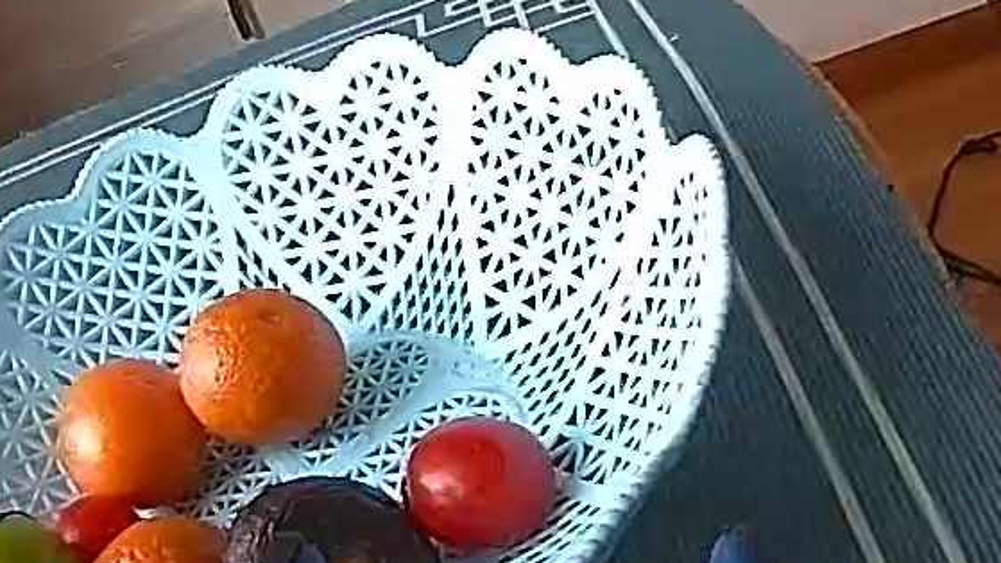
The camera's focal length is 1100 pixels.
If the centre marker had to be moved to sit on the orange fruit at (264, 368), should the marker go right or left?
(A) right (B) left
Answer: (B) left
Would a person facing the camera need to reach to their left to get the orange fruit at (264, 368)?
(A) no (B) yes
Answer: (A) no
